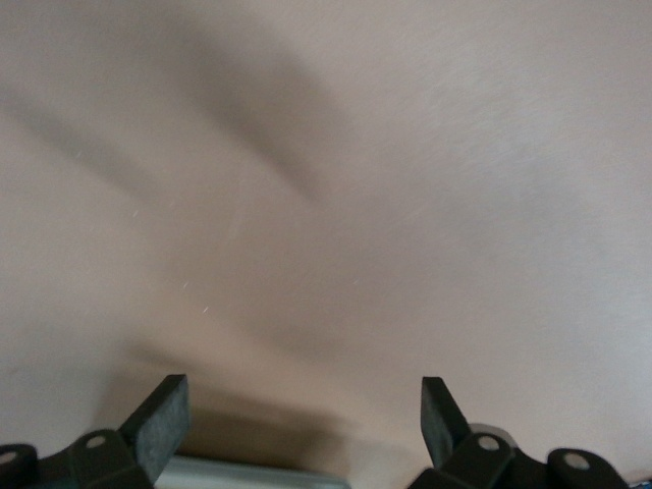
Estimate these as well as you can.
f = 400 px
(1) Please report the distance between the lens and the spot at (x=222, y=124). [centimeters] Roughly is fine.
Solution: 20 centimeters
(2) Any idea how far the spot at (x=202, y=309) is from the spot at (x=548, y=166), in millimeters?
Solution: 241 millimeters
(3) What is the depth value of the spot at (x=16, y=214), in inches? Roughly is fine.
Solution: 9 inches
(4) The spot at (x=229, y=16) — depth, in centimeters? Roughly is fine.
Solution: 17 centimeters
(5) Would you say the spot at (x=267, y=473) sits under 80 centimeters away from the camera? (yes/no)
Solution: yes
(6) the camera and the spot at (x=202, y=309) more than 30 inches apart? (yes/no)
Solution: no
